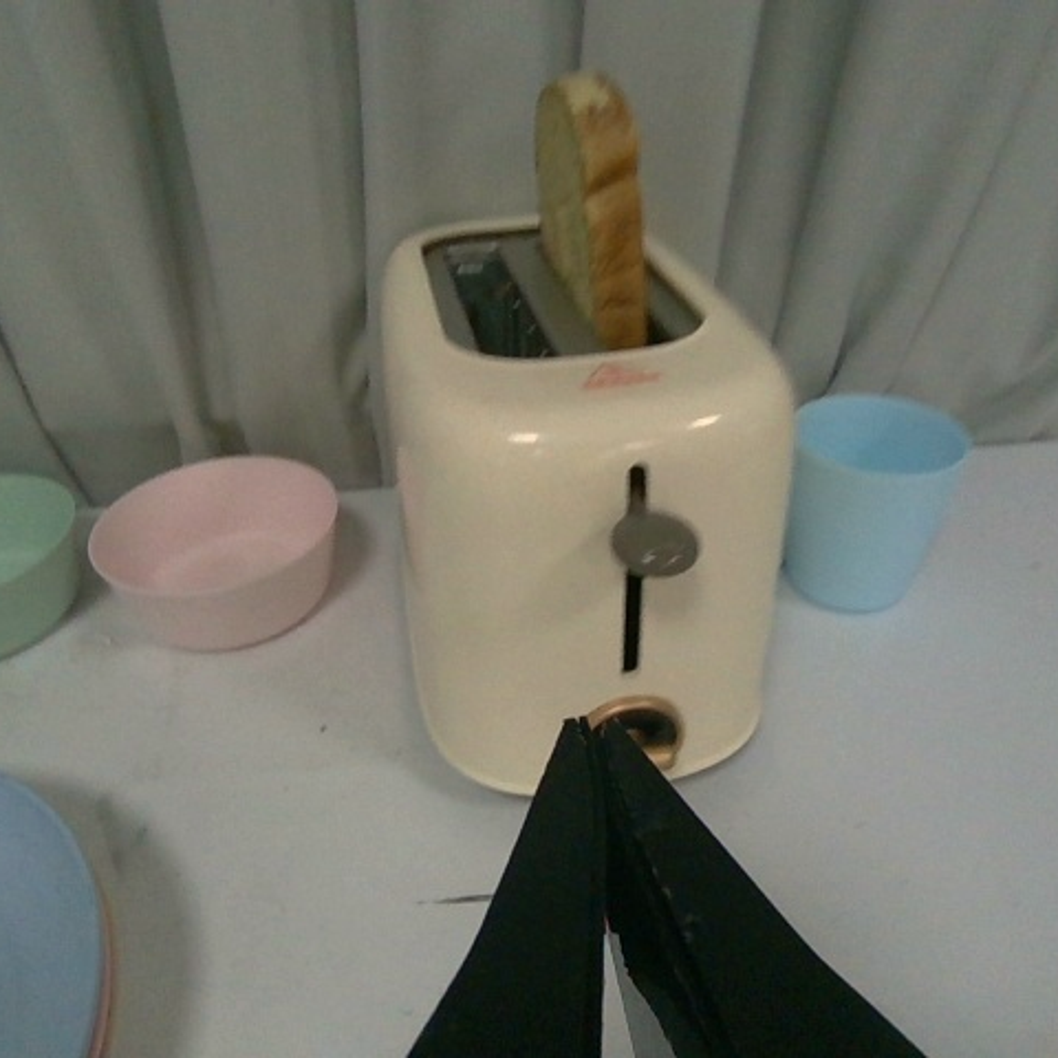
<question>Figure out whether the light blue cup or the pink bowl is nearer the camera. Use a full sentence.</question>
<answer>For the pink bowl versus the light blue cup, closer to the camera is the light blue cup.</answer>
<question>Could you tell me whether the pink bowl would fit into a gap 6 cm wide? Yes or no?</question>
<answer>no</answer>
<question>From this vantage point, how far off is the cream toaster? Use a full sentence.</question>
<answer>The picture puts the cream toaster at a depth of 25 cm.</answer>
